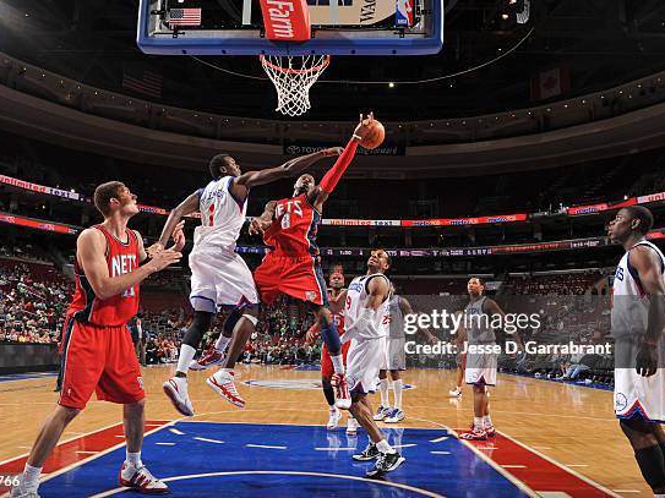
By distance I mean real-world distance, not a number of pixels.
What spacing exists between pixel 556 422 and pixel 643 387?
218 inches

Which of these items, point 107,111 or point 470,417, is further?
point 107,111

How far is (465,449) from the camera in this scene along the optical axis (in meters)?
6.74

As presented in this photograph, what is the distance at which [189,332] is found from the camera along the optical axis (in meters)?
4.84

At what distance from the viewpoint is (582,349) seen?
1843cm

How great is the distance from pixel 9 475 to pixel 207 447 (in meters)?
2.13

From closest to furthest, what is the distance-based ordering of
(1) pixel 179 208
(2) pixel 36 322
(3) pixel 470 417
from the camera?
1. (1) pixel 179 208
2. (3) pixel 470 417
3. (2) pixel 36 322

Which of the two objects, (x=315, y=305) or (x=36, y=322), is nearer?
(x=315, y=305)

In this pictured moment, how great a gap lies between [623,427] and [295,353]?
20.9 meters

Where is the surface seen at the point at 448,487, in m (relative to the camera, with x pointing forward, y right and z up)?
(4.93, 0.98, -2.02)

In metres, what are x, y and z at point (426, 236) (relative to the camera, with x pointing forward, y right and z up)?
(33.48, 5.40, 0.70)

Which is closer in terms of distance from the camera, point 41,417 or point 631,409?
point 631,409

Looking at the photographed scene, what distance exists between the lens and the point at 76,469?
524cm

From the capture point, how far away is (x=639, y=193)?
26.9 metres

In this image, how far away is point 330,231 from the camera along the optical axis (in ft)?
110

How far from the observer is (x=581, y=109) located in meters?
29.0

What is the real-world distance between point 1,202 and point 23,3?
933 cm

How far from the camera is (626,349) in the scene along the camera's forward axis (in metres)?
4.26

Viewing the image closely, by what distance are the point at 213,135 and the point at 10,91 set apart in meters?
10.1

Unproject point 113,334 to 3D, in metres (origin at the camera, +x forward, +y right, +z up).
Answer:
(4.44, -1.68, -0.66)

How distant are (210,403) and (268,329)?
1746 centimetres

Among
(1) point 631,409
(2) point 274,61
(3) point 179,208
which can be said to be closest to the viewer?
(1) point 631,409

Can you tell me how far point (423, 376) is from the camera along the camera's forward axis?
20639 mm
